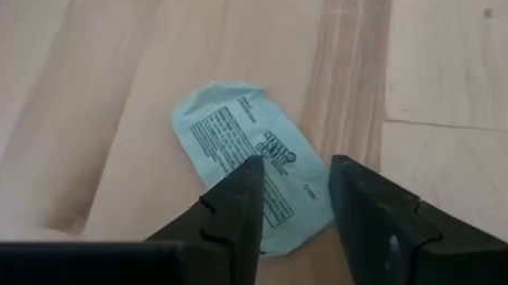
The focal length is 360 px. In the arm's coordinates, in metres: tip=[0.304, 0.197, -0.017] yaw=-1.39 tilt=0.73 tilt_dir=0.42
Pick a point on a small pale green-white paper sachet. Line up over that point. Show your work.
Small pale green-white paper sachet: pixel (232, 127)
Where the gripper would land: (297, 169)
Offset right in the picture ≈ -0.018 m
Offset up in the picture ≈ 0.011 m
Picture right, in the arm's axes = (cos(yaw), sin(yaw)) = (cos(-1.39), sin(-1.39)) = (0.180, -0.984)
Picture up, in the arm's axes = (-sin(yaw), cos(yaw)) = (0.984, 0.180)
Move = offset right · picture right + offset up · picture up = -0.018 · (0.180, -0.984) + 0.011 · (0.984, 0.180) = (0.008, 0.020) m
Goal = tip + move = (0.304, 0.197) + (0.008, 0.020) = (0.312, 0.217) m
Distance to move = √(0.008² + 0.020²) = 0.022 m
Lined up to begin with (within 0.02 m)? 0.022 ≥ 0.02, so no
